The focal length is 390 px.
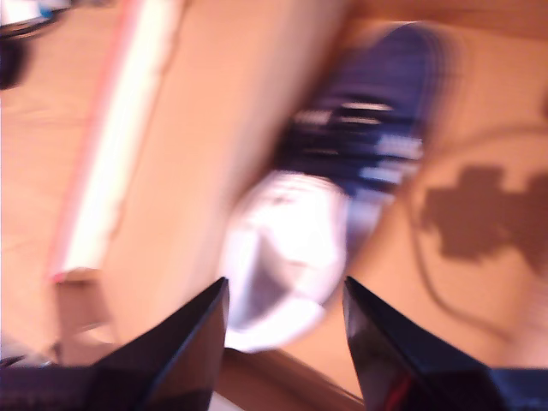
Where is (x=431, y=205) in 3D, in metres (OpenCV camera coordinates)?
(0.120, 0.000, 0.308)

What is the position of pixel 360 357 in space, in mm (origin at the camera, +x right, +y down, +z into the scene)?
(23, 43, 110)

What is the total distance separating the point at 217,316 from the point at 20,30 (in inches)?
21.45

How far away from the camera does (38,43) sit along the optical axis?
49.4cm

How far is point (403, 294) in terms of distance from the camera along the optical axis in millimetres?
310

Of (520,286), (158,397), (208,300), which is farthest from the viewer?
(520,286)

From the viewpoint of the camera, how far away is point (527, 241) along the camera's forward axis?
284mm

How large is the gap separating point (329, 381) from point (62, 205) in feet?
1.16

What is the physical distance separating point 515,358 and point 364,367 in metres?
0.23

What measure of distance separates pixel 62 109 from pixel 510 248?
0.49 meters

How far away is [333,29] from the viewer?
0.33m

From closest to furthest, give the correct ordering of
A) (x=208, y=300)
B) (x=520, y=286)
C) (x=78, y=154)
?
1. (x=208, y=300)
2. (x=520, y=286)
3. (x=78, y=154)

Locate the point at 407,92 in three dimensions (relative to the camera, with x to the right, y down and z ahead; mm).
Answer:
(93, -82, 283)

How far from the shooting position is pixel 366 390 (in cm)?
10.7

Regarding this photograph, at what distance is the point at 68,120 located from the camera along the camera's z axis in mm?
463

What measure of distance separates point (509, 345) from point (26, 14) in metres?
0.61

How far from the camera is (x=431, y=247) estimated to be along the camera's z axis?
0.30m

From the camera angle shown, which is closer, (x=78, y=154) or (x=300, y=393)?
(x=300, y=393)

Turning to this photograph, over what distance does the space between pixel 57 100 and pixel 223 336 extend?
1.517 feet

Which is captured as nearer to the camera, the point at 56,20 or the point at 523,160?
the point at 523,160

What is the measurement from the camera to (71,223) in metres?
0.42

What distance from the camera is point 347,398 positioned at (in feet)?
1.02
